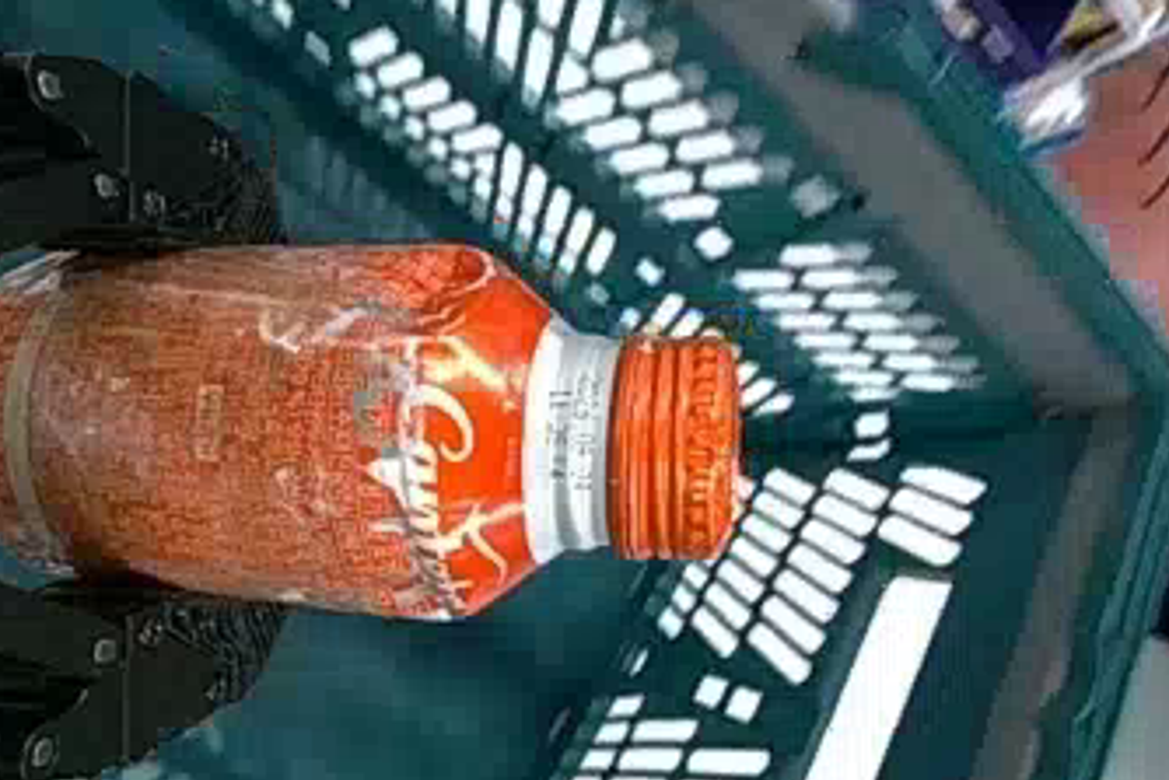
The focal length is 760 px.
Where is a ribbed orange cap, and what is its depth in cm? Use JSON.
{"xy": [673, 421], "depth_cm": 12.9}
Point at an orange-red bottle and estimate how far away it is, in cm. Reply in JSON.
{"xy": [320, 428], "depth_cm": 12.9}
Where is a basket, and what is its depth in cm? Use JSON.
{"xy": [736, 166], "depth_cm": 25.6}
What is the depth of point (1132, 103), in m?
2.372
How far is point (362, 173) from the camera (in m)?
0.368
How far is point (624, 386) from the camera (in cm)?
13.3
